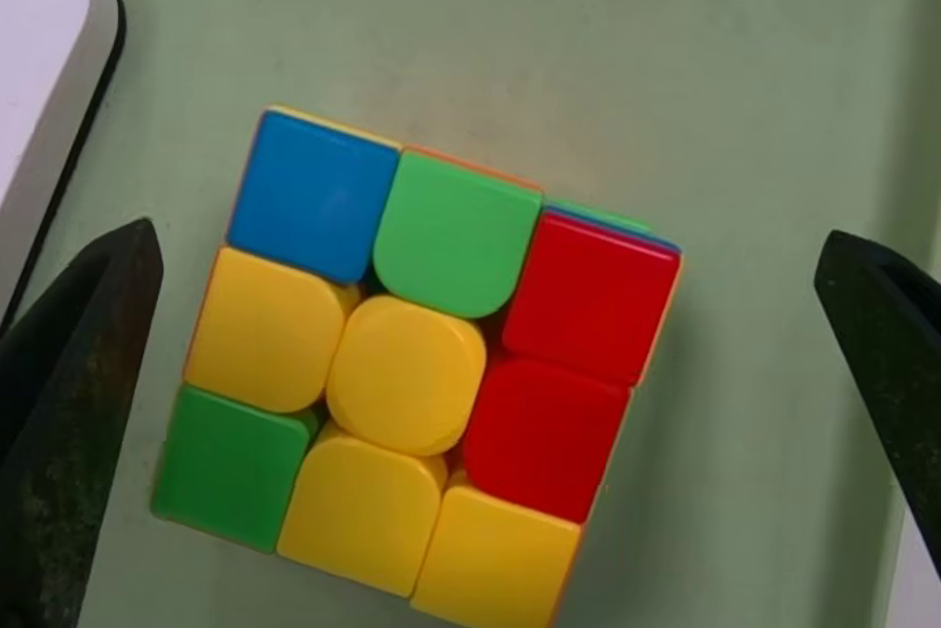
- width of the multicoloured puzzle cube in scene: 54 mm.
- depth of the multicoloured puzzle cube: 110 mm.
